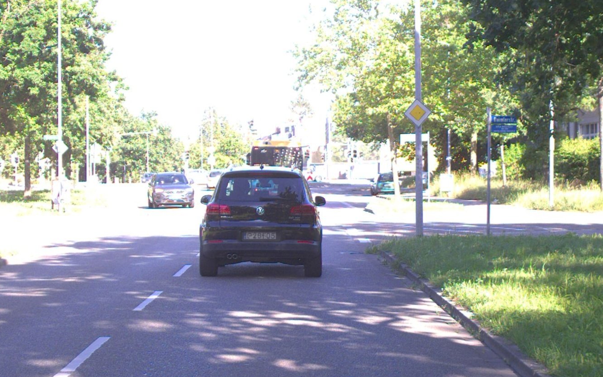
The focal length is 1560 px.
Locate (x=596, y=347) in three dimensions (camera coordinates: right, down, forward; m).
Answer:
(2.30, 1.23, 12.10)

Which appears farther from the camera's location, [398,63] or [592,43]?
[398,63]

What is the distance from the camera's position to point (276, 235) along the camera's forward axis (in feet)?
73.1

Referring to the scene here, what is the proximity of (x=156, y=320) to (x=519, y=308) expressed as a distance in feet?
12.7

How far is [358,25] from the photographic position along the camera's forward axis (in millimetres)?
62633

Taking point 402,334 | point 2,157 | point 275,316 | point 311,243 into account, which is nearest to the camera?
point 402,334

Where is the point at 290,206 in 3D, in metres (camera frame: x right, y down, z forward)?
(-0.16, 0.25, 22.24)

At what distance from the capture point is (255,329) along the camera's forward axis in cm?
1549

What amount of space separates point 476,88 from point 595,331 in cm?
4971

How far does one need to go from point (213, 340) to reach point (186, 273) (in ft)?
30.8

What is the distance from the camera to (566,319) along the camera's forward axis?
45.9ft

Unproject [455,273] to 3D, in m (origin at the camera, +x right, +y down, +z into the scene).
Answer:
(2.08, 1.14, 21.04)

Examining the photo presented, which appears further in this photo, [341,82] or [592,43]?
[341,82]

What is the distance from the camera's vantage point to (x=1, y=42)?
208ft

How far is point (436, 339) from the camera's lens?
48.1ft

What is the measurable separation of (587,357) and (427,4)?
50.2 metres

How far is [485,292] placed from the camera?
17469 mm

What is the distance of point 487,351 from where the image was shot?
13.9 m

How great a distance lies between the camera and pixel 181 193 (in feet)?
224

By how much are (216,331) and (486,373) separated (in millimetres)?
3835

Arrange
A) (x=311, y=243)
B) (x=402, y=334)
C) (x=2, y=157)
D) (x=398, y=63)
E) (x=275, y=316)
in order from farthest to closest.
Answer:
1. (x=398, y=63)
2. (x=2, y=157)
3. (x=311, y=243)
4. (x=275, y=316)
5. (x=402, y=334)

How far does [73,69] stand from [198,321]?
45.9 m

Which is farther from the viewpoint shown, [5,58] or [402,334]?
[5,58]
